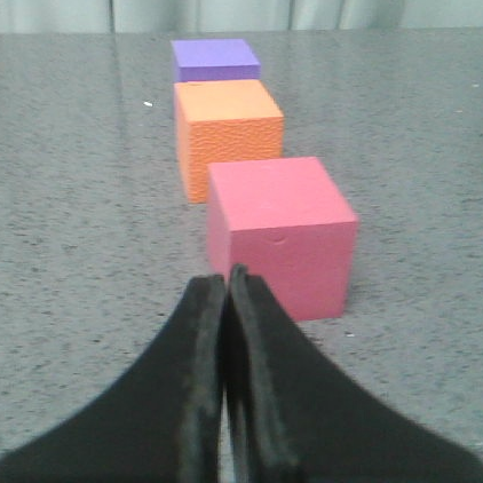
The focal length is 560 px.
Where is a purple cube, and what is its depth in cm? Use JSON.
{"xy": [203, 58], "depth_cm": 42.5}
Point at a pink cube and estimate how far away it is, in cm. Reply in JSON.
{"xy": [282, 220], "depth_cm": 25.5}
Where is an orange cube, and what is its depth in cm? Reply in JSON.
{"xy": [228, 119], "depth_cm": 34.4}
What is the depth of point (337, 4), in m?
0.680
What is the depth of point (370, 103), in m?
0.517
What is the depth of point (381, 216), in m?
0.366
